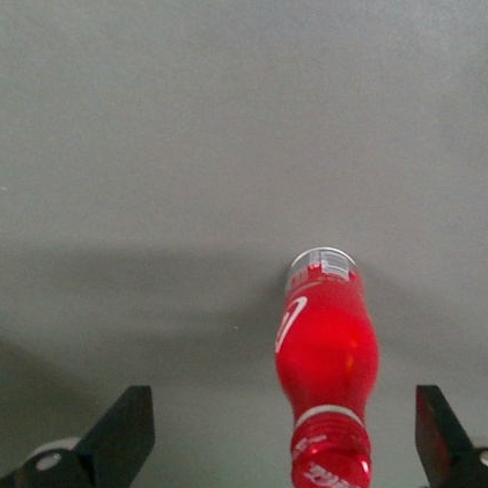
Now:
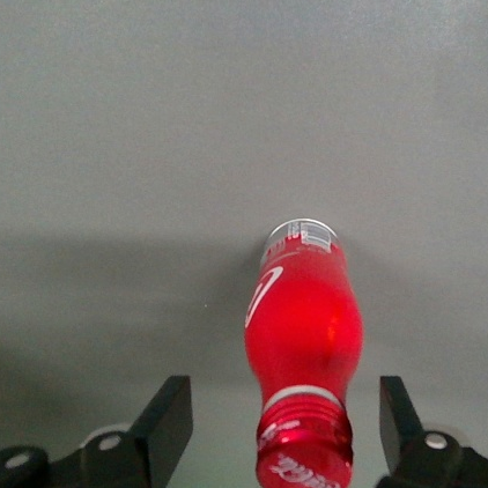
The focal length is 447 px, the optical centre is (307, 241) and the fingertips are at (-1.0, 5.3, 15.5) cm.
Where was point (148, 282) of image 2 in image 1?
[179, 301]
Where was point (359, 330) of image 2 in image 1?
[375, 354]
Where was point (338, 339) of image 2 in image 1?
[356, 361]
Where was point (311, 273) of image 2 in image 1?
[332, 302]
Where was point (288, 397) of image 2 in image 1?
[316, 415]
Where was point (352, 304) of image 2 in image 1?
[369, 331]
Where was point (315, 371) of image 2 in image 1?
[337, 393]
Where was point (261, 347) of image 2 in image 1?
[291, 371]
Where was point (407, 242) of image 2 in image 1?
[419, 265]
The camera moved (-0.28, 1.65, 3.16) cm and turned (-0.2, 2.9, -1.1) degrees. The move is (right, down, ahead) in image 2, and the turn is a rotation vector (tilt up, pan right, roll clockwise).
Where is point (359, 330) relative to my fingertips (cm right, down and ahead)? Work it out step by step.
Match in image 1: (375, 354)
Lens distortion: small
Corrected for the turn = (375, 354) rotated by (0.2, -2.9, 1.1) degrees = (350, 353)
Shift in y = 353 − 330 = 23 px
Pixels from centre = 353 − 241 = 112 px
Depth = (focal length × move down − pixels from centre × move ahead) / shift = (447 × 1.65 − 112 × 3.16) / 23 = (737.55 − 353.92) / 23 = 383.63 / 23 = 16.7 cm
Right of the camera = (x − centre x) × depth / focal length = (359 − 307) × 16.7 / 447 = 1.9 cm
Down from the camera = (y − centre y) × depth / focal length = (330 − 241) × 16.7 / 447 = 3.3 cm
Offset = (right, down, depth) − fingertips = (1.9, 3.3, 16.7) − (-1.0, 5.3, 15.5) = (2.9, -2.0, 1.2) cm
Between the fingers? maybe
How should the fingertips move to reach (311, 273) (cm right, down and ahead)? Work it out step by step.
Match in image 1: (332, 302)
Lens distortion: small
Corrected for the turn = (332, 302) rotated by (0.2, -2.9, 1.1) degrees = (308, 301)
Shift in y = 301 − 273 = 28 px
Pixels from centre = 301 − 241 = 60 px
Depth = (focal length × move down − pixels from centre × move ahead) / shift = (447 × 1.65 − 60 × 3.16) / 28 = (737.55 − 189.6) / 28 = 547.95 / 28 = 19.6 cm
Right of the camera = (x − centre x) × depth / focal length = (311 − 307) × 19.6 / 447 = 0.2 cm
Down from the camera = (y − centre y) × depth / focal length = (273 − 241) × 19.6 / 447 = 1.4 cm
Offset = (right, down, depth) − fingertips = (0.2, 1.4, 19.6) − (-1.0, 5.3, 15.5) = (1.2, -3.9, 4.1) cm
Between the fingers? no
